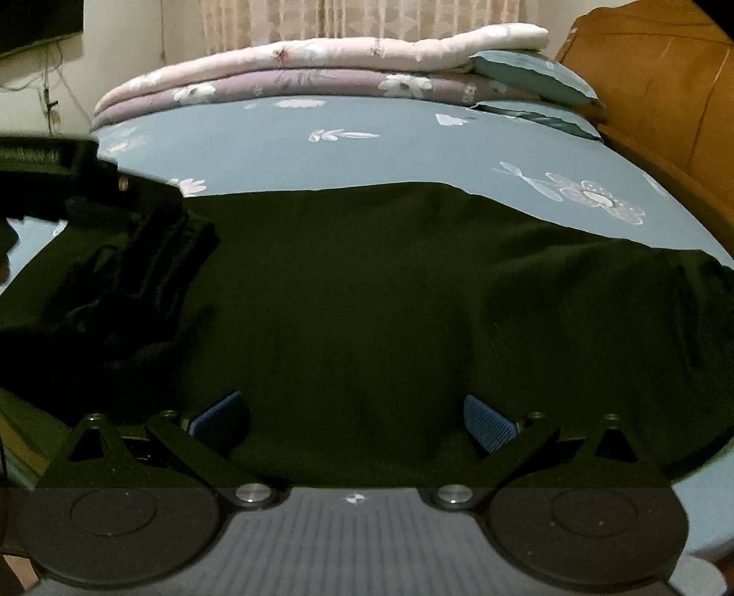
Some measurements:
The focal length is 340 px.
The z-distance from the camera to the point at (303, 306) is 7.4 inches.
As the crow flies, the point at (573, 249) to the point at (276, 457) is 9.5 inches.
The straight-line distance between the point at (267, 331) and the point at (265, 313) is 0.5 inches.
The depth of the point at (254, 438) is 5.3 inches.
